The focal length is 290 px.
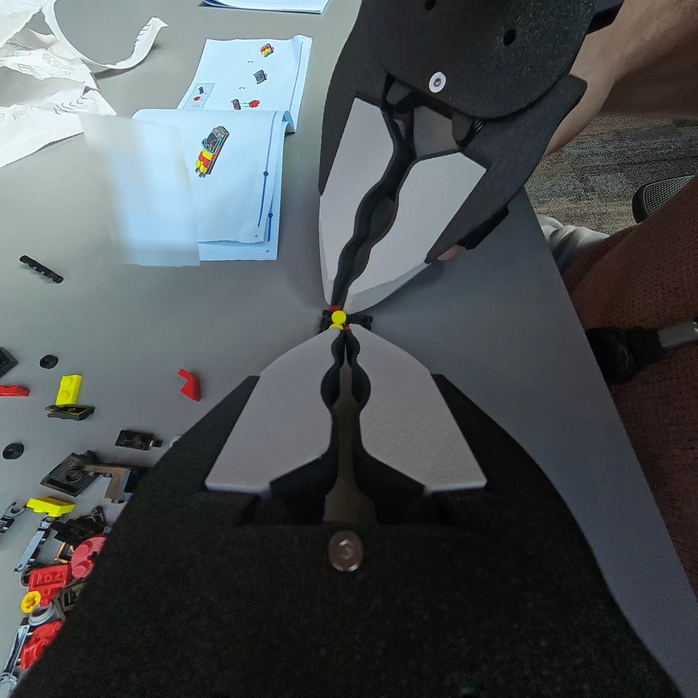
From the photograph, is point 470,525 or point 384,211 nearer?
point 470,525

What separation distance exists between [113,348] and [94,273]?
2.40 inches

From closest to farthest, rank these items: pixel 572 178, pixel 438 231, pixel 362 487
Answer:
pixel 362 487 → pixel 438 231 → pixel 572 178

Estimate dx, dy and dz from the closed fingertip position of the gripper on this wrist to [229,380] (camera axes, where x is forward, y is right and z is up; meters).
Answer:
(0.019, -0.066, -0.027)

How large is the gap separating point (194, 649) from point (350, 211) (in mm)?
148

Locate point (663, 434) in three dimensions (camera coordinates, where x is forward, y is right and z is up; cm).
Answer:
(13.1, 14.1, -3.8)

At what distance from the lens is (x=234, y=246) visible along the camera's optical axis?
19.4 centimetres

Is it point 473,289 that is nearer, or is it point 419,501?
point 419,501

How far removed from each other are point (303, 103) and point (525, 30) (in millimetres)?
214

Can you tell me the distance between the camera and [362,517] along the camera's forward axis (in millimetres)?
135

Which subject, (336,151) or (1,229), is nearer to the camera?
(336,151)

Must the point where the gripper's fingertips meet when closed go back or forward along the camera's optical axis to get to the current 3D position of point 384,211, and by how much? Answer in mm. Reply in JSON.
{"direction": "forward", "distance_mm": 46}

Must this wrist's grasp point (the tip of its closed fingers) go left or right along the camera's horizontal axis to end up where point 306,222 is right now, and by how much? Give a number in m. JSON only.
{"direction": "left", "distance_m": 0.029}

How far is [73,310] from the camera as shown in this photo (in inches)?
7.19

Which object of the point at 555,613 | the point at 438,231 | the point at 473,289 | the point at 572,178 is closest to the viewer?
the point at 555,613

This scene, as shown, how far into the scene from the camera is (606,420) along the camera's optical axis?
0.476 feet

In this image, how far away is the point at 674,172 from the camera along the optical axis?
1.150m

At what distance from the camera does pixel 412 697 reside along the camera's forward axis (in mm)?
36

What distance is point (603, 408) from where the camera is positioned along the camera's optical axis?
14.7cm

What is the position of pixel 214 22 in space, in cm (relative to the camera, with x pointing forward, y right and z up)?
(30.5, -14.0, 33.9)

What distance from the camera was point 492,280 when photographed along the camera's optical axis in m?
0.178

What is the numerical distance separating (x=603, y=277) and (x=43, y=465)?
32.8cm

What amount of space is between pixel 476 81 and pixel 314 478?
0.454ft

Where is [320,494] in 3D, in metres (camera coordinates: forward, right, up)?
(0.076, -0.008, -0.038)

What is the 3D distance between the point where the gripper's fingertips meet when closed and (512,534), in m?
0.104

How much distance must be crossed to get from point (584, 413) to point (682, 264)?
0.267 ft

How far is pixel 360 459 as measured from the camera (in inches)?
2.83
